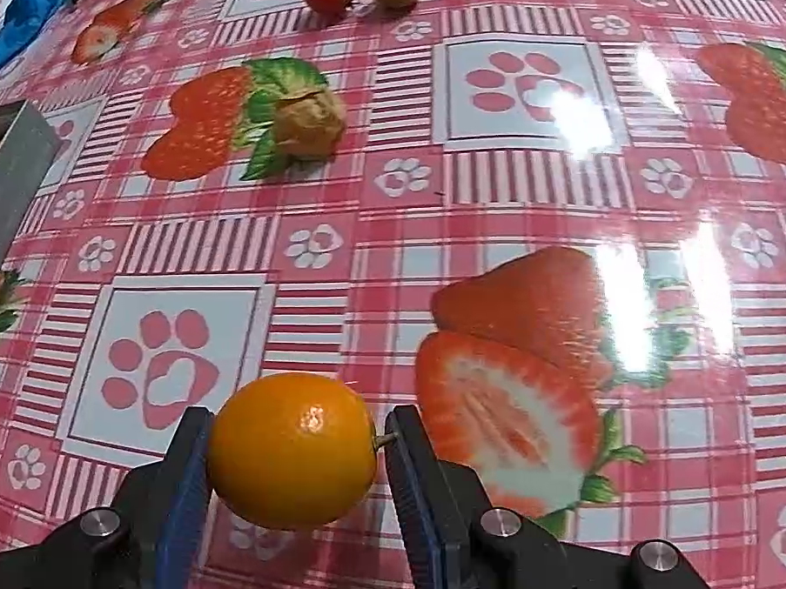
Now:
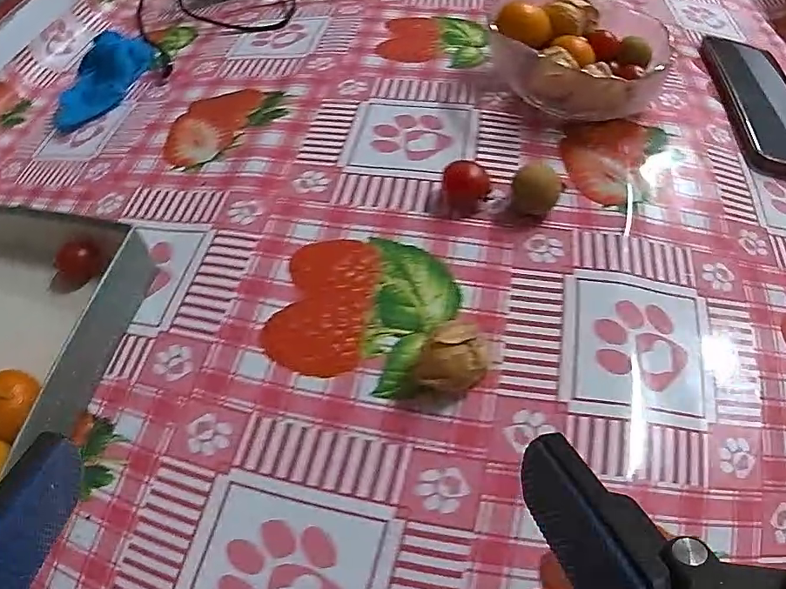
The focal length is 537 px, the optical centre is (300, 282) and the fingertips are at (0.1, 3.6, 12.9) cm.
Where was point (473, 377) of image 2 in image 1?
[327, 129]
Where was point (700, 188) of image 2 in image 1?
out of view
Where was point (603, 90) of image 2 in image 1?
out of view
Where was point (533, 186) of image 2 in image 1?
out of view
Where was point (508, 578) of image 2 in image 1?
[395, 323]
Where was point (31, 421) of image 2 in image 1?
out of view
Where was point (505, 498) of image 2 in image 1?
[382, 242]
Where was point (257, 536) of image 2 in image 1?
[136, 332]
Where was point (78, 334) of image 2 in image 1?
out of view
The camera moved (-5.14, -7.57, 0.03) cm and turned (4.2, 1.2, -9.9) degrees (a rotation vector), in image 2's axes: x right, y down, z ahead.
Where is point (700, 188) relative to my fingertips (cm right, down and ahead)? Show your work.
In image 1: out of view, so can't triangulate
Depth by eye ≈ 24.0 cm
Right of the camera ≈ 22.7 cm
Down from the camera ≈ -5.3 cm
From the fingertips = (right, down, depth) − fingertips = (22.7, -5.3, 24.0) − (0.1, 3.6, 12.9) = (22.6, -8.9, 11.1) cm
Between the fingers? no
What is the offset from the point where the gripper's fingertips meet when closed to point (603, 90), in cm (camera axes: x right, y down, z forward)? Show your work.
In image 1: out of view, so can't triangulate
Depth by eye ≈ 25.2 cm
Right of the camera ≈ 16.9 cm
Down from the camera ≈ -10.7 cm
From the fingertips = (right, down, depth) − fingertips = (16.9, -10.7, 25.2) − (0.1, 3.6, 12.9) = (16.8, -14.3, 12.3) cm
Between the fingers? no
